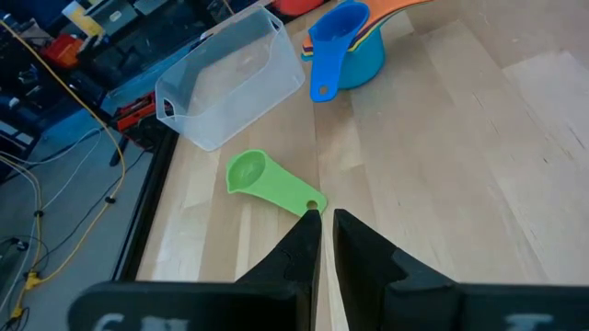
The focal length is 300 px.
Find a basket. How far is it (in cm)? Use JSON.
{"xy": [230, 78], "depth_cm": 52.4}
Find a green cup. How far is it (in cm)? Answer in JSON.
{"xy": [267, 180], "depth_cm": 29.9}
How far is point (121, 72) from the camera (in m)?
3.40
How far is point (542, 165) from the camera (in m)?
0.22
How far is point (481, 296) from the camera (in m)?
0.04
